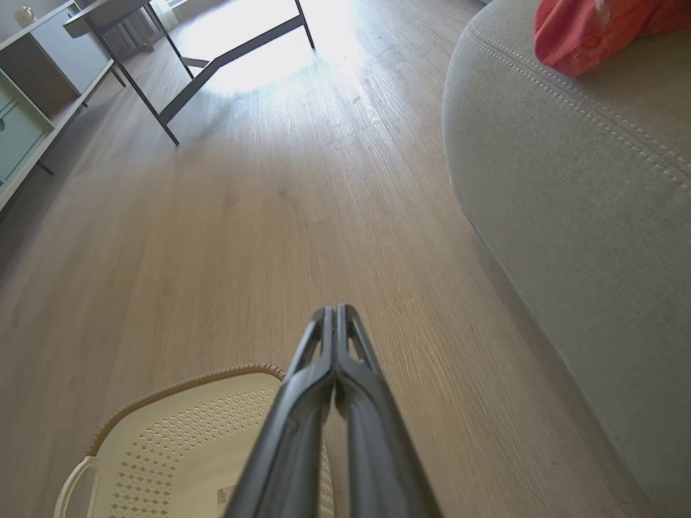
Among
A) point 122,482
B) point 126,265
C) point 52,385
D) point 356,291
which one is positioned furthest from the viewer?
point 126,265

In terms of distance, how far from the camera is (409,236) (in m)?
0.671

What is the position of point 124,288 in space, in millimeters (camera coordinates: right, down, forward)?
(-559, 74, 874)

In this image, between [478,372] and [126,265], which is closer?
[478,372]

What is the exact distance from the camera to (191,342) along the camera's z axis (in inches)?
27.05

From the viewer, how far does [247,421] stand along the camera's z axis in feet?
1.480

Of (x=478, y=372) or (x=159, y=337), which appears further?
(x=159, y=337)

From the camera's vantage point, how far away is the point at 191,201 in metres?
1.029

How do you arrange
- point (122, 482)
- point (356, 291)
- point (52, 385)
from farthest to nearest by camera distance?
point (52, 385) → point (356, 291) → point (122, 482)

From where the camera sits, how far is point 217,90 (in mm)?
1531

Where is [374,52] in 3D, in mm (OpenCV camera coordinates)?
(100, -714, 1224)

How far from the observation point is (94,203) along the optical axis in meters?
1.254

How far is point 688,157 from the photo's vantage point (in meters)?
0.195

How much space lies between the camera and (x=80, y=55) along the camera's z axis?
1789 millimetres

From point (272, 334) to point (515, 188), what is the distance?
45.7 centimetres

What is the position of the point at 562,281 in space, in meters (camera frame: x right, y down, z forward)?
(0.193, 0.020, 0.322)

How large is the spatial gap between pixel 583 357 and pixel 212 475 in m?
0.480

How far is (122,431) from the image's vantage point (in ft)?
1.381

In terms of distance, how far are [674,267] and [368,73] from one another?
3.714 feet

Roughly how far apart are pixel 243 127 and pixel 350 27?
0.670m

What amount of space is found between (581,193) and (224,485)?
1.783ft

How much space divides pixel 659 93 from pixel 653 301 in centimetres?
12.6

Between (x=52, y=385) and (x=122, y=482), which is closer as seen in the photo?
(x=122, y=482)
